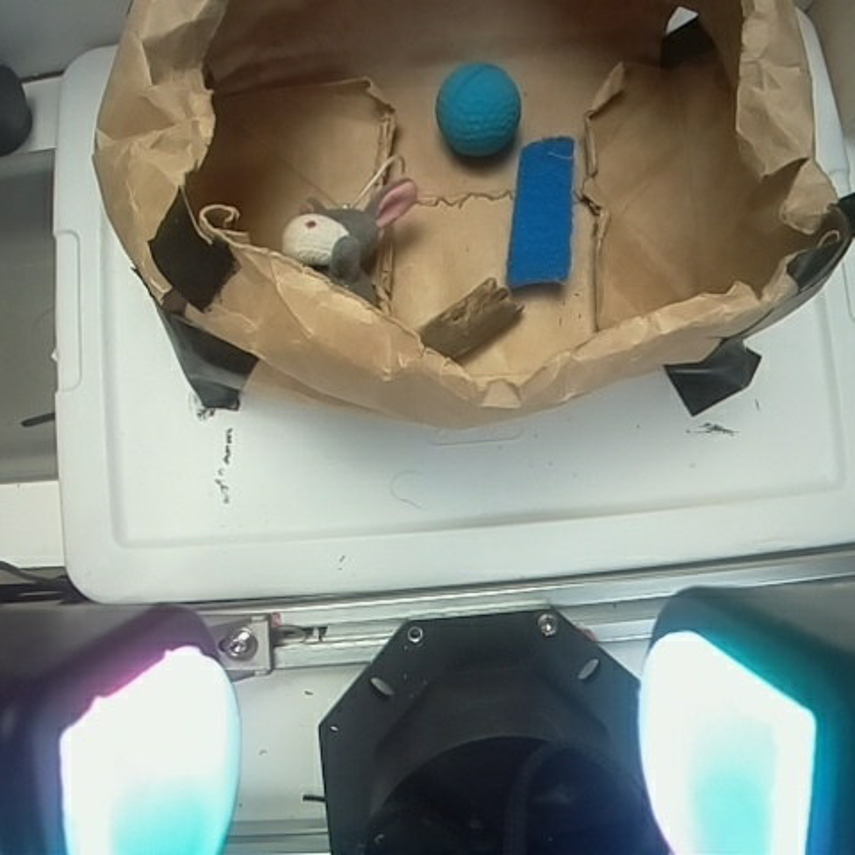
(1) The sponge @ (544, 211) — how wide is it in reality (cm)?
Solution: 2.8 cm
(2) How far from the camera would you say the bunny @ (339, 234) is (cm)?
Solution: 24.3 cm
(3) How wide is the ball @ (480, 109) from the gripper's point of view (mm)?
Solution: 40 mm
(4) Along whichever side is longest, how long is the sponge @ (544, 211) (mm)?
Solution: 71 mm
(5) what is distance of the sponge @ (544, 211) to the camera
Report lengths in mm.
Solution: 271 mm
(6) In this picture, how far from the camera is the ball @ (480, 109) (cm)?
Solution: 26.4 cm
